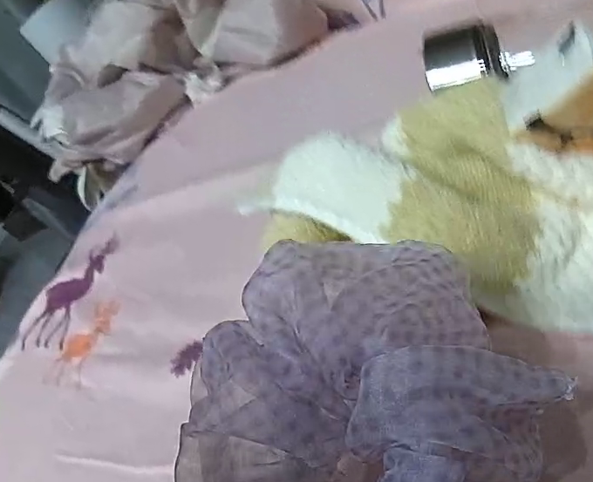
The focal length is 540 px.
- I'd like to know the distance between the point at (28, 274) and the point at (374, 215). [m] No need to be exact.
= 2.11
- Is it the case that the purple gauze scrunchie at (367, 390) lies farther from the camera than the point at (20, 174)?
= No.
- What's the distance to the point at (28, 274) from the camera position? [m] No need to be exact.
= 2.00
- distance camera the point at (297, 154)
[m] No need to be exact.
= 0.25
